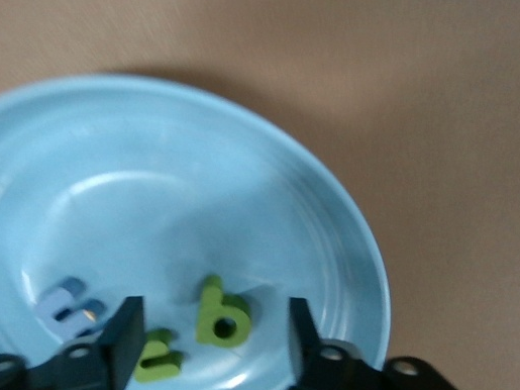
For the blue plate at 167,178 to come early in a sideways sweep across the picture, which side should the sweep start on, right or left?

Left.

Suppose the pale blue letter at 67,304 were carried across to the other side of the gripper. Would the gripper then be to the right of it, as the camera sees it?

No.

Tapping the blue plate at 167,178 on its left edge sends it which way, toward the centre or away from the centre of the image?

Toward the centre.

